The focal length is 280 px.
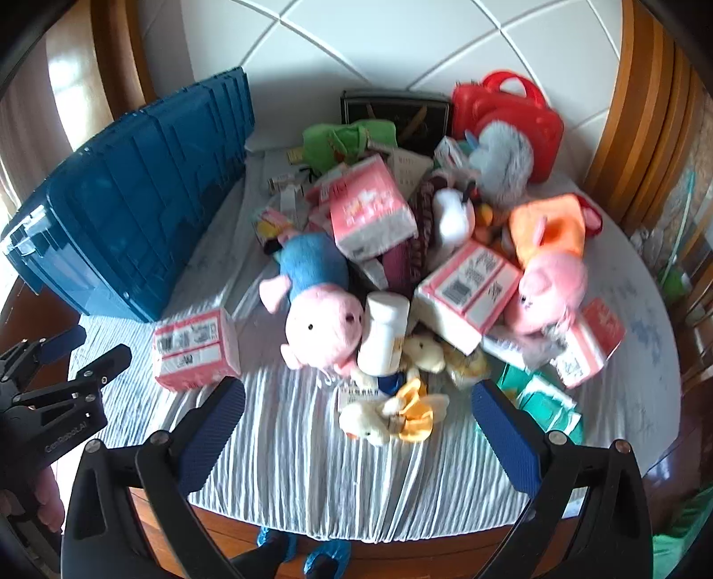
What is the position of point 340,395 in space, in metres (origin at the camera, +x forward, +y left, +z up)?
(0.300, 0.018, -0.107)

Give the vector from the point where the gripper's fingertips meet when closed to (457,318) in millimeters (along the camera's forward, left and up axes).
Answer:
(131, -100, 20)

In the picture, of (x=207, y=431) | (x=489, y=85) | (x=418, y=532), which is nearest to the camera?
(x=207, y=431)

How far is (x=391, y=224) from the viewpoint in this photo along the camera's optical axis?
11.49 inches

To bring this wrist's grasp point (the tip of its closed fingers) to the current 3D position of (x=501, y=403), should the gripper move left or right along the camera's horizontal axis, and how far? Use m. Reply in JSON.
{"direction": "right", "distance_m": 0.054}

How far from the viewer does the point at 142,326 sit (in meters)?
0.38

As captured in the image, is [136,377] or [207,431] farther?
[136,377]

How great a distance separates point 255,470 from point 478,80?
989 millimetres

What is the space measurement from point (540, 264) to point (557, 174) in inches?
28.36

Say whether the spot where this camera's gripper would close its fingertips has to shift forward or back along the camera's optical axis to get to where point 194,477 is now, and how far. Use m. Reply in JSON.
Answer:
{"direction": "back", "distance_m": 0.067}

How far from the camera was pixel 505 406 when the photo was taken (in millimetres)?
85

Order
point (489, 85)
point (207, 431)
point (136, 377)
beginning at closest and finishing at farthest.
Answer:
point (207, 431), point (136, 377), point (489, 85)

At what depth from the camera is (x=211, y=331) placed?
0.31 metres

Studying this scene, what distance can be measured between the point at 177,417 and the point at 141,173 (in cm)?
33.4

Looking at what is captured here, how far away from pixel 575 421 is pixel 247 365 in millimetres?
426

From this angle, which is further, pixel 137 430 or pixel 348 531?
pixel 137 430

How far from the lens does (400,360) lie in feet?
1.01

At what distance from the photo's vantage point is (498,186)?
319 mm

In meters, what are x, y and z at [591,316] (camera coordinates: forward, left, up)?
(0.303, -0.358, -0.022)

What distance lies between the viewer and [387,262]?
1.060 ft

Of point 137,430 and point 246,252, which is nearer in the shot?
point 137,430

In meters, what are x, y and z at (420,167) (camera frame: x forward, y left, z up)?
(0.445, -0.116, 0.243)

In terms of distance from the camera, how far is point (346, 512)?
23.4 centimetres

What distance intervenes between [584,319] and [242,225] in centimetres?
59.5

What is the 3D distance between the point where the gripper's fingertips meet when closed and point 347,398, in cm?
18.4

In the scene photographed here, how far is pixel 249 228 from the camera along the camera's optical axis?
0.49m

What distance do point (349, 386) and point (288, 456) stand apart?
0.364 ft
